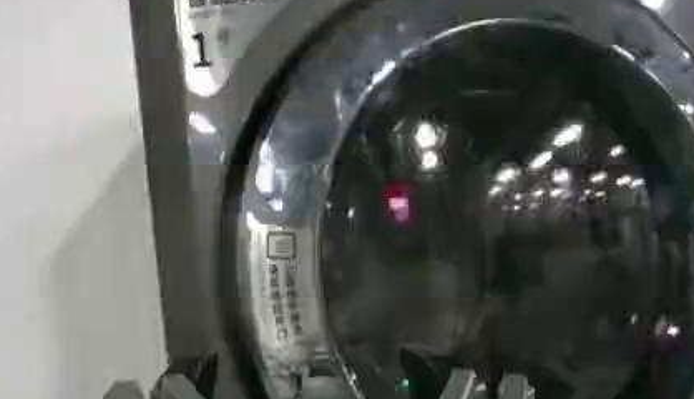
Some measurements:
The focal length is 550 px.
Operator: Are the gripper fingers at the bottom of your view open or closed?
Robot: Open
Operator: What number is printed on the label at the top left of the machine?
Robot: 1
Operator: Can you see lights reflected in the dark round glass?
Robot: Yes, several bright lights are reflected in the glass.
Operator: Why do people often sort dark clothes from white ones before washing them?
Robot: They do it so that dye from the dark clothes doesn't stain the white ones.
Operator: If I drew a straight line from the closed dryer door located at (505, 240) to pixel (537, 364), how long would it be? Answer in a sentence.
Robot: My estimate is 13.8 centimetres.
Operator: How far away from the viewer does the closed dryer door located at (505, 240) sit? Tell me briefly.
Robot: About 60.4 centimetres from the camera.
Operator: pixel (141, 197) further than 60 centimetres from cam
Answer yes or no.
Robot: yes
